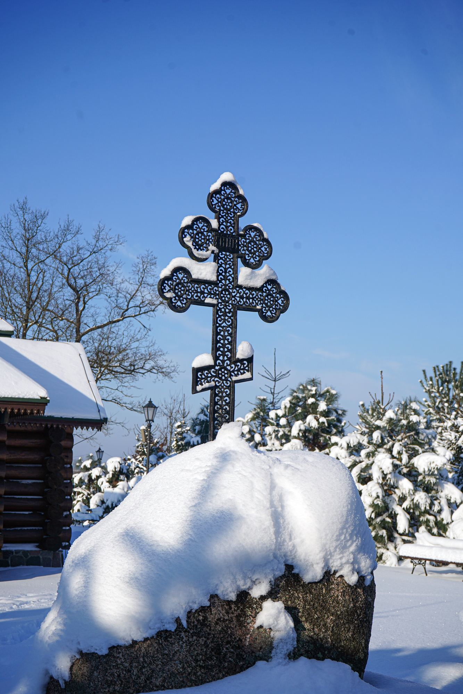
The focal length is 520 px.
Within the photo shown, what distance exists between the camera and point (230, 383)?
20.6 feet

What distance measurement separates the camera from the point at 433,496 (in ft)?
44.3

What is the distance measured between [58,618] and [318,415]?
47.8 ft

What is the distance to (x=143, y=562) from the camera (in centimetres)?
295

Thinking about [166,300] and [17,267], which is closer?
[166,300]

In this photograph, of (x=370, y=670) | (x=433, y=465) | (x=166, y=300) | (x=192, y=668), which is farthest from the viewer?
(x=433, y=465)

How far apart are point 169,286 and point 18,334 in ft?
57.9

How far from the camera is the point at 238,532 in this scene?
3.01 meters

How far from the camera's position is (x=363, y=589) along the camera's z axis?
3279 mm

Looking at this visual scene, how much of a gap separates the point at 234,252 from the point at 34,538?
723 cm

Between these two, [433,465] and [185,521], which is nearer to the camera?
[185,521]

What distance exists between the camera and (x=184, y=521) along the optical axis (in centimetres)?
306

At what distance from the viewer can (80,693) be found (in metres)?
2.83

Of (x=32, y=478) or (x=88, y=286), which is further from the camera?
(x=88, y=286)

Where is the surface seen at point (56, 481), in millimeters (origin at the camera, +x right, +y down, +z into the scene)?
(-3469, 2669, 10312)

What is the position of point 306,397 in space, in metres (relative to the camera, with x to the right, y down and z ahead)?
(2.54, 1.70, 17.58)

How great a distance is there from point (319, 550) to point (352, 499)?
0.45 meters

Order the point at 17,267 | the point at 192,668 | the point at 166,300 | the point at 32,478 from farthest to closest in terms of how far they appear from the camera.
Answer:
the point at 17,267 > the point at 32,478 > the point at 166,300 > the point at 192,668

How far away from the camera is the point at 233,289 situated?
6629 millimetres

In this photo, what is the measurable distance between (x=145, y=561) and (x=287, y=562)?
0.83 m

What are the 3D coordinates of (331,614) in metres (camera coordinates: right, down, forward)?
(0.60, 1.59, 3.10)

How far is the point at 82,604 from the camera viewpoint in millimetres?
2928

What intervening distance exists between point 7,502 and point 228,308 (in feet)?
21.4
